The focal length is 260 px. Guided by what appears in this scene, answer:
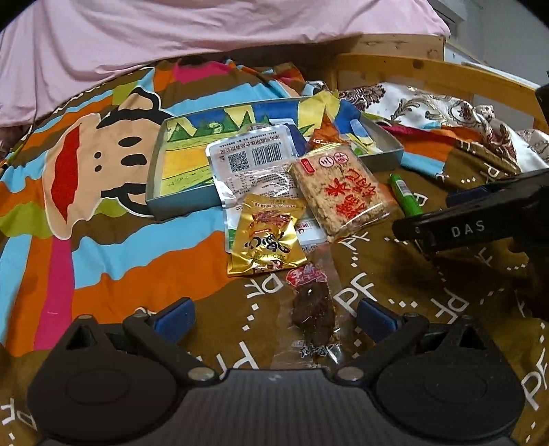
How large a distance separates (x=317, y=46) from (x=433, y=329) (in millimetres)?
872

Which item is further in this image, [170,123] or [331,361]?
[170,123]

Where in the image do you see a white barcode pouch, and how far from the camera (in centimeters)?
(255, 164), 27.7 centimeters

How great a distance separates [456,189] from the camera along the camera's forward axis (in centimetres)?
25.2

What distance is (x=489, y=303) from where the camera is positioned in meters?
0.127

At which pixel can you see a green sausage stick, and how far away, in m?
(405, 191), 0.251 m

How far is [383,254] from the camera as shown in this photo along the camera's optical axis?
0.656 ft

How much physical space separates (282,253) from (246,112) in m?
0.363

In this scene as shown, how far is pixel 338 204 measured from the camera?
0.767 ft

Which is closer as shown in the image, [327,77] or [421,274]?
[421,274]

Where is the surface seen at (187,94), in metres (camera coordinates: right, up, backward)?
(-0.189, 0.304, -0.453)

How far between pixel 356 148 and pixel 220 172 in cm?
20.5

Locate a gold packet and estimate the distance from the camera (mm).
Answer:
(268, 240), 213 mm

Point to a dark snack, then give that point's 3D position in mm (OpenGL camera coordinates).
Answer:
[314,312], at (25, -49, -162)

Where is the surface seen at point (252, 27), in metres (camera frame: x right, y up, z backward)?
(-0.062, 0.556, -0.495)

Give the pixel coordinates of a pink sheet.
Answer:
(205, 31)

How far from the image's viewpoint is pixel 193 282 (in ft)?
0.646

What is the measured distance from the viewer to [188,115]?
1.406ft

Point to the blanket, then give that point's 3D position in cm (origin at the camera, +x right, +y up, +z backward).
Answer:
(102, 240), at (-19.8, -0.2, -24.2)

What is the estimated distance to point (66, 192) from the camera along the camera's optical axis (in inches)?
11.53

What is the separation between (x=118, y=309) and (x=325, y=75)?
822 millimetres

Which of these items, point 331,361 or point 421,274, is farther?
point 421,274

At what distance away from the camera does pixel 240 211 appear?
27.1cm
